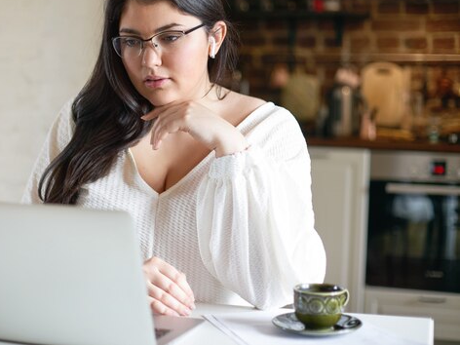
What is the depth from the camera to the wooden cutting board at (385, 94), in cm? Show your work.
Edge pixels: (386, 62), (386, 126)
Real size parallel to the image plane ≈ 31.4 cm
Size in pixels = 126 - 62 = 64 px
Focal length ≈ 850 px
Depth = focal length · real size / size in pixels = 850 · 31.4 / 64 = 417.0 cm
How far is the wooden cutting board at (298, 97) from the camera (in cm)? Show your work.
Edge pixels: (300, 72), (301, 121)
Real size parallel to the image plane ≈ 24.6 cm
Size in pixels = √((301 - 300)² + (121 - 72)²) = 49 px
Depth = focal length · real size / size in pixels = 850 · 24.6 / 49 = 426.7 cm
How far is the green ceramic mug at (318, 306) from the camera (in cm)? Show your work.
Edge pixels: (293, 301), (348, 301)
Real size parallel to the image plane ≈ 7.9 cm
Size in pixels = 348 - 293 = 55 px
Depth = focal length · real size / size in pixels = 850 · 7.9 / 55 = 122.1 cm
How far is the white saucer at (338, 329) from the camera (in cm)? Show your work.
Edge pixels: (272, 323), (362, 324)
Real size parallel to the image plane ≈ 13.5 cm
Size in pixels = √((362 - 272)² + (324 - 323)²) = 90 px
Depth = focal length · real size / size in pixels = 850 · 13.5 / 90 = 127.5 cm
